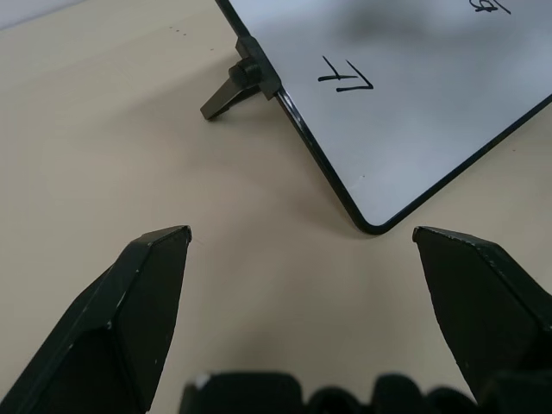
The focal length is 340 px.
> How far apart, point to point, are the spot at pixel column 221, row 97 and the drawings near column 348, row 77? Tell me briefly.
About 70 millimetres, straight-line.
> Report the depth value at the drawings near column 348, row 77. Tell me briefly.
That's 178 millimetres.
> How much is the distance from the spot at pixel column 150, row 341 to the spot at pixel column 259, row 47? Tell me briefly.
Best guess: 136 millimetres.
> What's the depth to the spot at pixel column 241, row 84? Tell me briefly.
153 millimetres, roughly.
